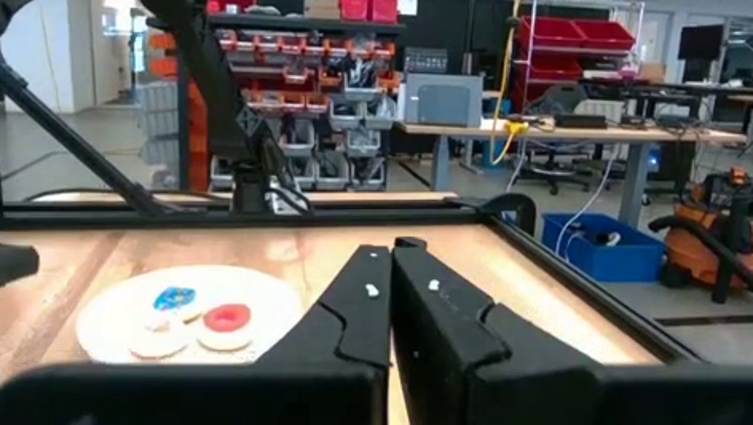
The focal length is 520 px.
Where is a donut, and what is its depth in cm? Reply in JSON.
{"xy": [224, 336], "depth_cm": 43.9}
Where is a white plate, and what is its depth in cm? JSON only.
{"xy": [230, 285], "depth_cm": 53.1}
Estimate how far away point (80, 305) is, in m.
0.510
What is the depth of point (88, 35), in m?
4.759
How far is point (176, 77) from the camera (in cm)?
245.4
